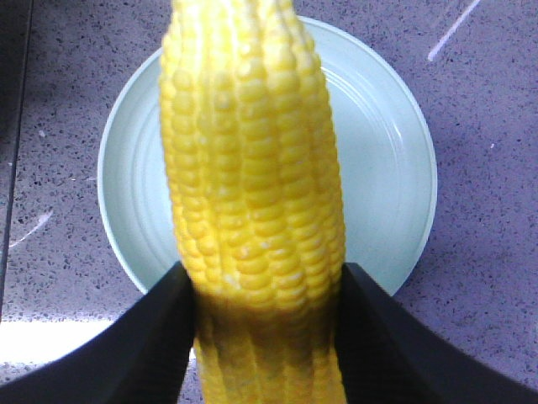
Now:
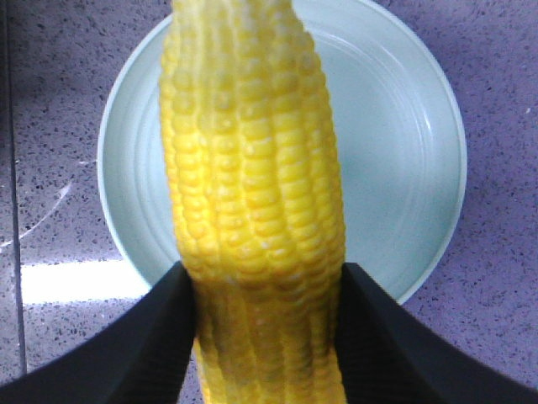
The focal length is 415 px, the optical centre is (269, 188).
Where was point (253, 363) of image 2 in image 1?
moved
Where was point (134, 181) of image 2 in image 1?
[131, 181]
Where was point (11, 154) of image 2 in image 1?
[15, 150]
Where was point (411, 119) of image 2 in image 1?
[389, 144]
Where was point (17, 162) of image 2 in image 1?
[20, 158]
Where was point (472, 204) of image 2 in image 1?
[445, 226]
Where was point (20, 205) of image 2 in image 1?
[16, 199]
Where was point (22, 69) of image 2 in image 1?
[36, 75]
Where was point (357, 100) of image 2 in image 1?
[341, 124]
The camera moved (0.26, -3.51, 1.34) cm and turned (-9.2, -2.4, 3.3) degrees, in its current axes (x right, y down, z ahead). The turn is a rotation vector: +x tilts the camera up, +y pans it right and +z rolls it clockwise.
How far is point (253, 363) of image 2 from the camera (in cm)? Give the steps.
In image 1: it moved, so can't triangulate
Depth ≈ 10.3 cm
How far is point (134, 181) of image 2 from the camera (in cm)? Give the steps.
In image 1: (131, 181)
Lens distortion: small
With the camera's turn undone = (131, 181) rotated by (9.2, 2.4, -3.3) degrees = (146, 122)
Disparity in y = 122 − 181 = -59 px
Pixels from centre = 122 − 188 = -66 px
Depth = (focal length × move down − pixels from centre × move ahead) ÷ disparity = (415 × (-3.51) − (-66) × 1.34) ÷ (-59) = (-1456.65 − (-88.44)) ÷ (-59) = -1368.21 ÷ (-59) = 23.2 cm
